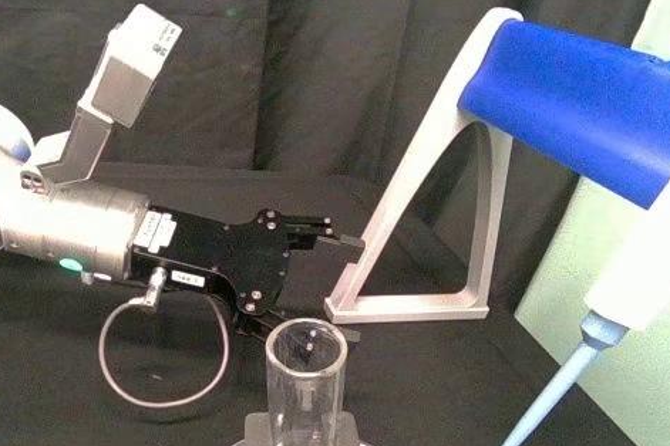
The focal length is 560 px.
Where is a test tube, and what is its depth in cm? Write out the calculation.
Position in the image: (307, 348)
Edge pixels: (270, 431), (336, 431)
Apparent size = 336 - 270 = 66 px
Physical size ≈ 1.6 cm
Depth = focal length × physical size / apparent size = 560 × 1.6 / 66 = 13.6 cm
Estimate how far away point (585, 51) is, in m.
0.332
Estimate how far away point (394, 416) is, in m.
0.426
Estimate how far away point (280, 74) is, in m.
0.770
